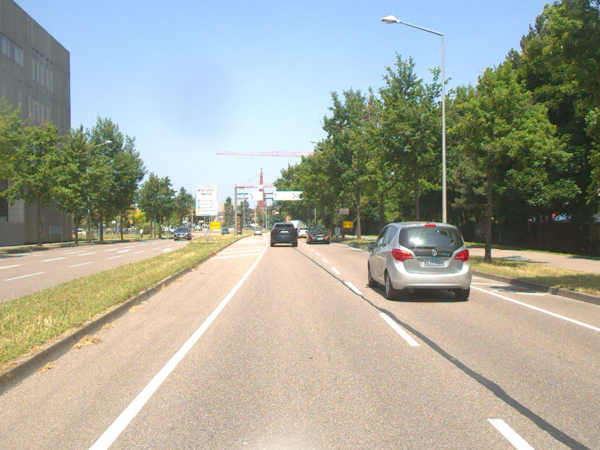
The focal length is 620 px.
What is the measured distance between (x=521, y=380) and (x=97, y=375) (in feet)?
14.0

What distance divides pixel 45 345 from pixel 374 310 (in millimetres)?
5929

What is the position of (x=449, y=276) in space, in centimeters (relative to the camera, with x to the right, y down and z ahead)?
(289, 94, 1202)

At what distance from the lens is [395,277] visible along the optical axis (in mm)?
12568

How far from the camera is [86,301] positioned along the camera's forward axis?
10493mm

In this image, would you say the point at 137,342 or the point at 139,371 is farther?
the point at 137,342

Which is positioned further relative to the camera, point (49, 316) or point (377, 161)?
point (377, 161)

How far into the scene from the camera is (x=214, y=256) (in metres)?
28.9

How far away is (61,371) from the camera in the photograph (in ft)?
21.4

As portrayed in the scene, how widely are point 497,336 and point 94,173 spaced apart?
56309 millimetres

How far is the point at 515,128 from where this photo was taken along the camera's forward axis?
22.1m

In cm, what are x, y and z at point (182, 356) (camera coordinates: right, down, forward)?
(-134, 143, 714)

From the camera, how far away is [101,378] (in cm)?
625

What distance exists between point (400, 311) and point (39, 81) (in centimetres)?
6885

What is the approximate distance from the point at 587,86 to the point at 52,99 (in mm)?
72104

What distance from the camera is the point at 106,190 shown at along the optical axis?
67008 mm

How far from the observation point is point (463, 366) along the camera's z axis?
6747 mm

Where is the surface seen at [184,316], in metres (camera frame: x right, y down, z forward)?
(-1.91, 1.44, 10.33)

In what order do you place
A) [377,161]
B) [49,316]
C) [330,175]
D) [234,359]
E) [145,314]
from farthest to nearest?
1. [330,175]
2. [377,161]
3. [145,314]
4. [49,316]
5. [234,359]

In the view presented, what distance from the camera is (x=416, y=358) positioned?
7.21 metres

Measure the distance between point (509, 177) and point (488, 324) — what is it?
24.3 meters

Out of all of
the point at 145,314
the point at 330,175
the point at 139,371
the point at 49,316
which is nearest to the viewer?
the point at 139,371

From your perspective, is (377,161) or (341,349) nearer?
(341,349)
